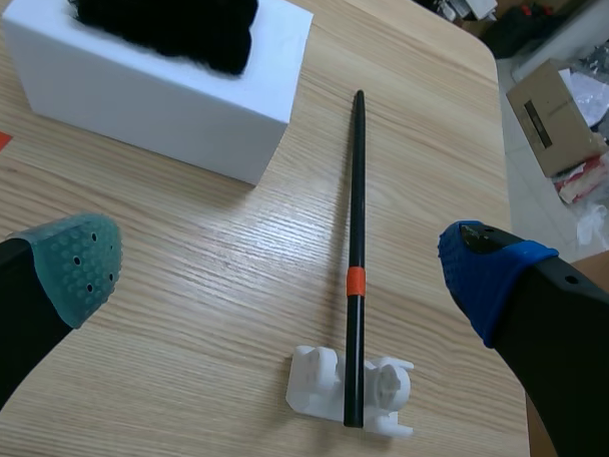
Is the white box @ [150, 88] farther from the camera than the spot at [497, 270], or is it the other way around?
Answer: the white box @ [150, 88]
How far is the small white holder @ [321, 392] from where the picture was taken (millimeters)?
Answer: about 200 mm
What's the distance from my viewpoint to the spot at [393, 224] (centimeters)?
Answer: about 32.3 cm
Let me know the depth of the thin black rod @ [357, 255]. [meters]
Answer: about 0.269 m
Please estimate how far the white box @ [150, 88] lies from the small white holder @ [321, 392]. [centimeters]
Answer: about 18.7 cm
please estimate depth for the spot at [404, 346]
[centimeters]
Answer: about 28.3 cm
